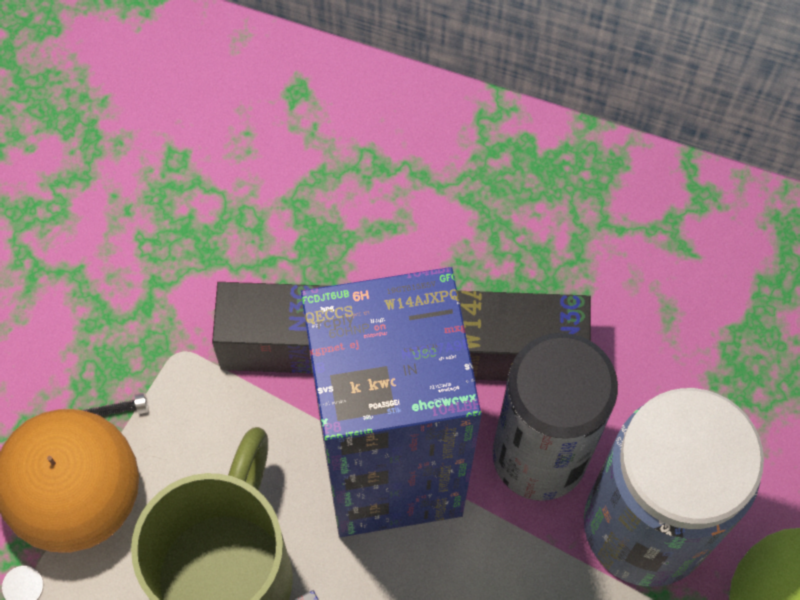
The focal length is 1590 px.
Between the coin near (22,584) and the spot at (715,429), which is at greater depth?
Of the coin near (22,584) and the spot at (715,429), the one with the larger depth is the coin near (22,584).
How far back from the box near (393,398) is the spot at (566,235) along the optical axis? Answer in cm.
The range offset of the spot at (566,235) beyond the box near (393,398) is 24.2 cm.
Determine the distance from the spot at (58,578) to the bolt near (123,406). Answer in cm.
The vector from the spot at (58,578) to the bolt near (123,406) has a length of 10.0 cm.
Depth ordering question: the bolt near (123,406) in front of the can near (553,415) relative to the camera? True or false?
false
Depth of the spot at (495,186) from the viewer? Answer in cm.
The spot at (495,186) appears at a camera distance of 94.4 cm.
